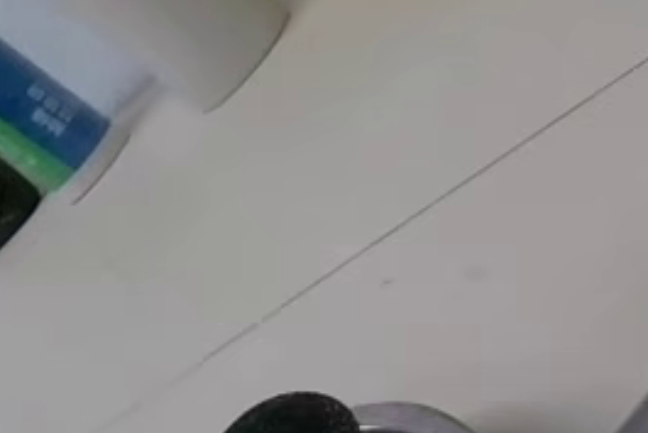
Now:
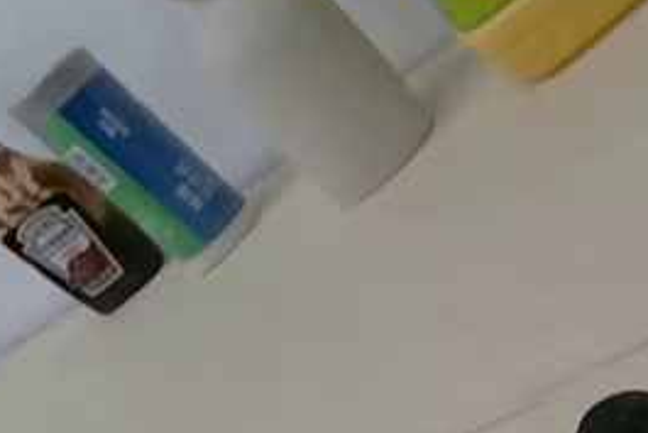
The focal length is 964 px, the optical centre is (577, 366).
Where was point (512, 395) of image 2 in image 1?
[345, 253]
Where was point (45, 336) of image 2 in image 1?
out of view
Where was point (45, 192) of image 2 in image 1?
out of view
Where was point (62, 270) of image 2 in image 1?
out of view
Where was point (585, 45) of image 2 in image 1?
out of view
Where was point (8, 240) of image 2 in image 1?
out of view
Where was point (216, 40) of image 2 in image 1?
out of view
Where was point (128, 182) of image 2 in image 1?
out of view
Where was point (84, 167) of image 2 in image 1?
out of view
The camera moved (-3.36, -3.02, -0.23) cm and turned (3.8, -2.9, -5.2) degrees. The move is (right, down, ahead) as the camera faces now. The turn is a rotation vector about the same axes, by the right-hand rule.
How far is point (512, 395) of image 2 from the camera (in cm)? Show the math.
Same point in image 1: (345, 253)
Lens distortion: small
With the camera's turn undone = (345, 253) rotated by (-3.8, 2.9, 5.2) degrees = (405, 300)
Parallax in x = 405 - 512 = -107 px
Pixels from centre = 405 - 577 = -172 px
Depth = (focal length * move right - pixels from centre * move ahead) / parallax = (964 * (-3.36) - (-172) * (-0.23)) / (-107) = (-3239.04 - 39.56) / (-107) = -3278.6 / (-107) = 30.6 cm
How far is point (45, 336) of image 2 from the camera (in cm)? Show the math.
Same point in image 1: out of view, so can't triangulate
Estimated depth: about 85.3 cm
